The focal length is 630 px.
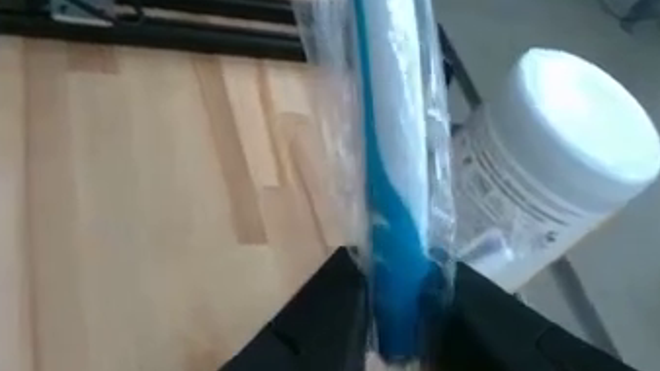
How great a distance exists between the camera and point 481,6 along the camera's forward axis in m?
2.662

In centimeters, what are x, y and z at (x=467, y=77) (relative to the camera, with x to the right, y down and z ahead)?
(49.8, -39.3, 228.8)

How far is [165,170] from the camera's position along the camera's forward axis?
489 millimetres

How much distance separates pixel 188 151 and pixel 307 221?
110 millimetres

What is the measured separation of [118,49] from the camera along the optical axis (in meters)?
0.543

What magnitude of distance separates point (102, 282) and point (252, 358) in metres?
0.379

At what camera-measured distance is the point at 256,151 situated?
0.537 meters

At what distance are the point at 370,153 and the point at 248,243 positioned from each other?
394 mm

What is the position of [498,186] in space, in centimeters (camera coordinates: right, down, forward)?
(10.0, 0.0, 37.4)

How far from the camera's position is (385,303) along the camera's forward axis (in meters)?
0.095

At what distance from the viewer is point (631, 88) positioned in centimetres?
275.8

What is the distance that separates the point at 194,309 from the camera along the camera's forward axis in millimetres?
431

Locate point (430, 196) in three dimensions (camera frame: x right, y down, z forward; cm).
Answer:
(1.5, 0.2, 9.5)

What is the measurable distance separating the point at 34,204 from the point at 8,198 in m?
0.016

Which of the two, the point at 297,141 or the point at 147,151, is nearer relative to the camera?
the point at 147,151

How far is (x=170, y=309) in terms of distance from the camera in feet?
1.393

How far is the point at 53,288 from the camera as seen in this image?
1.322 ft

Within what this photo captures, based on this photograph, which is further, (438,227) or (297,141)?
(297,141)

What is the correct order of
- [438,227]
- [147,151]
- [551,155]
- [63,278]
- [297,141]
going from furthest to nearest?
[297,141] > [147,151] > [63,278] > [551,155] > [438,227]

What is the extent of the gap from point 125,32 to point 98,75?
0.157 feet

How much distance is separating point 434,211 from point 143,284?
367mm

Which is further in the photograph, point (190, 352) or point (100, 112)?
point (100, 112)

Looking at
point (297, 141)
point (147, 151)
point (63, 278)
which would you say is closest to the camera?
point (63, 278)
